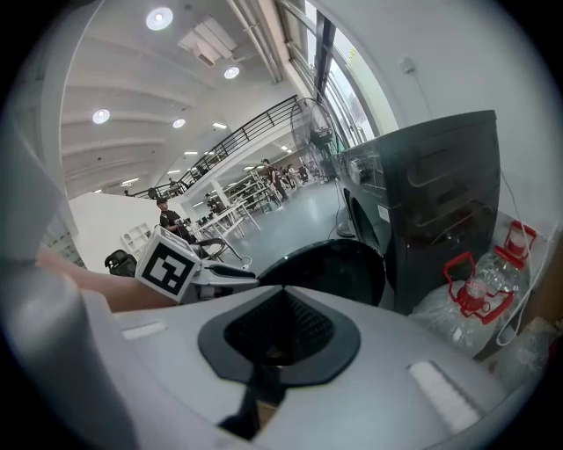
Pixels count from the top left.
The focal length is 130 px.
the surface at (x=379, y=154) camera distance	0.189 metres
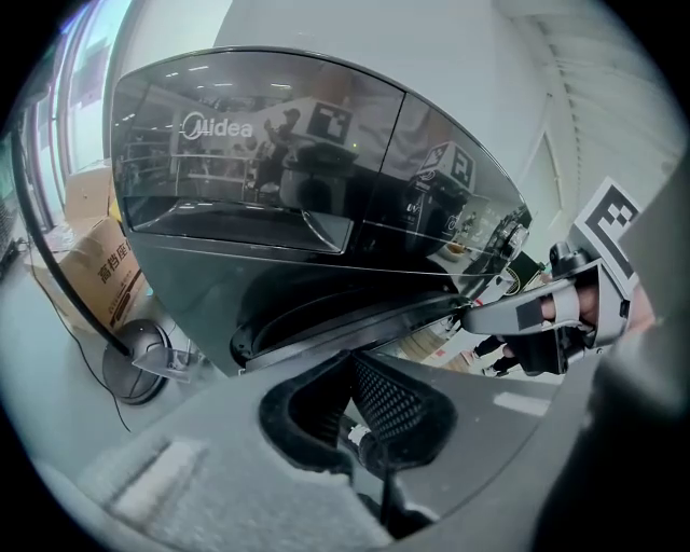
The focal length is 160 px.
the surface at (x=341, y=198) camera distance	0.102 metres
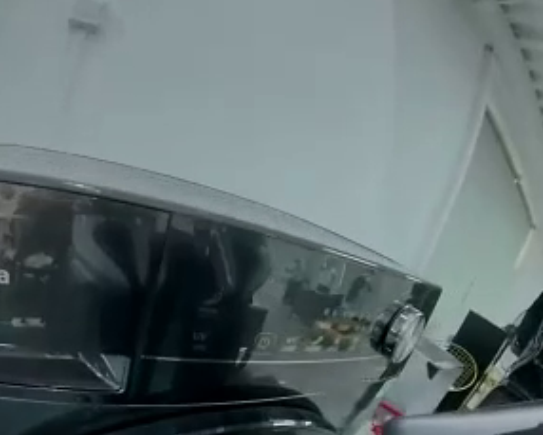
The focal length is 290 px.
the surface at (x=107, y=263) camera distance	0.129 metres
